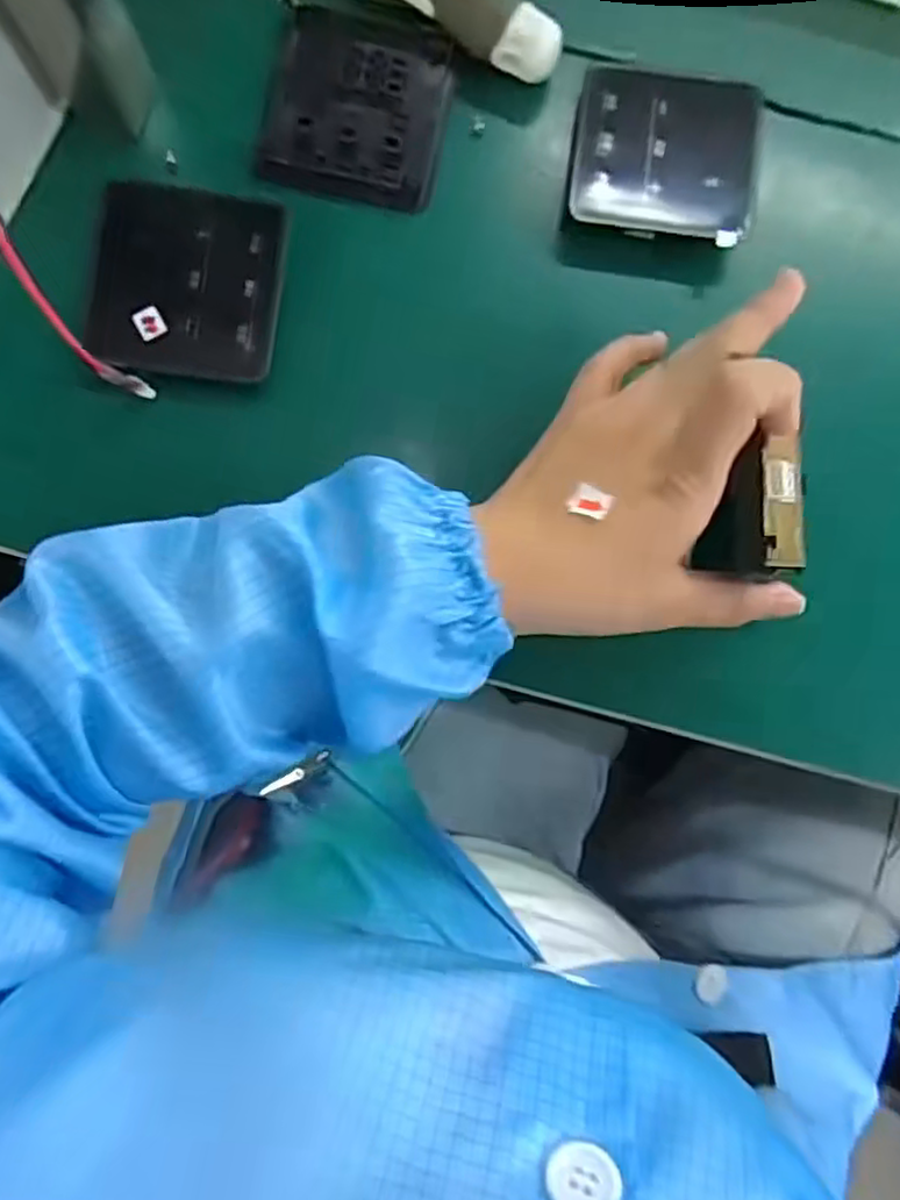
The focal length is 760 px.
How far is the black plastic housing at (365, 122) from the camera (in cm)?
35.1
